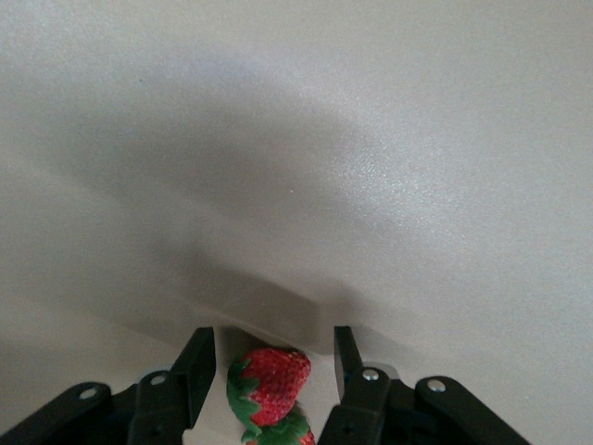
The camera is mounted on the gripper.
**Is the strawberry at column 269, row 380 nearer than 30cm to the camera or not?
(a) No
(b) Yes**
b

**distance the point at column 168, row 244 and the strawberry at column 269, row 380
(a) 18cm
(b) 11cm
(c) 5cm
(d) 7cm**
d

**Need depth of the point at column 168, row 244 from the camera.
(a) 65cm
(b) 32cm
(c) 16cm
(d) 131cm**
c

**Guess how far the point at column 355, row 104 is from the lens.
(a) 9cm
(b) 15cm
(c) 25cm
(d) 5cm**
b

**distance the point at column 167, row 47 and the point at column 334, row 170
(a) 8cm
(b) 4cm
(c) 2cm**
a

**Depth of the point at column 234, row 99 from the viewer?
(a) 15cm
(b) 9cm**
a

